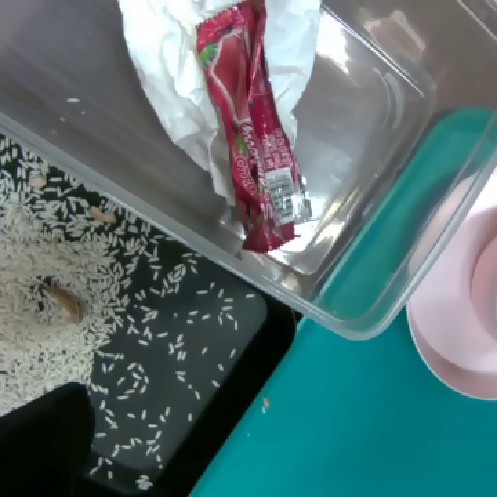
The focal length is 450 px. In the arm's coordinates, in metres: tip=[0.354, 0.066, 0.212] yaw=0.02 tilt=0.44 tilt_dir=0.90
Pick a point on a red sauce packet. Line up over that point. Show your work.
Red sauce packet: at (232, 32)
Where the gripper would land: (215, 263)
Gap right in the image ≈ 0.008 m
Gap up in the image ≈ 0.134 m
Image right, in the arm's axes = (cos(yaw), sin(yaw)) = (cos(0.02), sin(0.02)) = (1.000, 0.020)
Image up, in the arm's axes = (-sin(yaw), cos(yaw)) = (-0.020, 1.000)
Move = gap right × image right + gap up × image up = 0.008 × (1.000, 0.020) + 0.134 × (-0.020, 1.000) = (0.005, 0.134) m
New position = tip + move = (0.354, 0.066) + (0.005, 0.134) = (0.359, 0.200) m
Distance to move = √(0.005² + 0.134²) = 0.134 m
Lined up already (within 0.02 m)? 0.134 ≥ 0.02, so no
